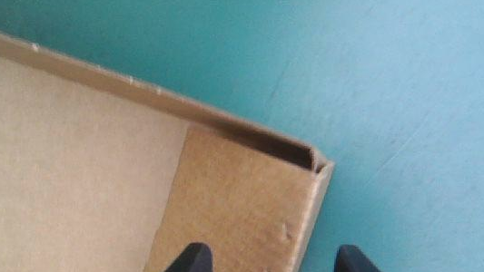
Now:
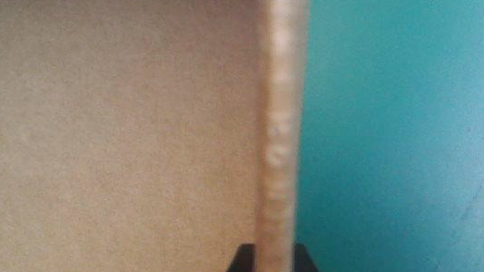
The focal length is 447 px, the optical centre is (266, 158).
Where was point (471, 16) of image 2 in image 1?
out of view
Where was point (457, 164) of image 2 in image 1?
[264, 39]
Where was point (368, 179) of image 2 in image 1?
[176, 60]
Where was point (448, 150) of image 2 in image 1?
[255, 24]
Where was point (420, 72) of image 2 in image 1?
out of view
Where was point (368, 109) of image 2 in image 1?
out of view
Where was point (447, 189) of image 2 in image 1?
[255, 66]
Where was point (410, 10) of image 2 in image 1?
out of view
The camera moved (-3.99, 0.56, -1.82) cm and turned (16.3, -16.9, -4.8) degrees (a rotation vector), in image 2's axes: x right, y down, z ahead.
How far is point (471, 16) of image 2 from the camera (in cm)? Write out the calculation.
In image 1: out of view, so can't triangulate
Estimated depth ≈ 32.2 cm
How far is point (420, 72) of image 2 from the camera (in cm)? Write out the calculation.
In image 1: out of view, so can't triangulate
Estimated depth ≈ 32.6 cm
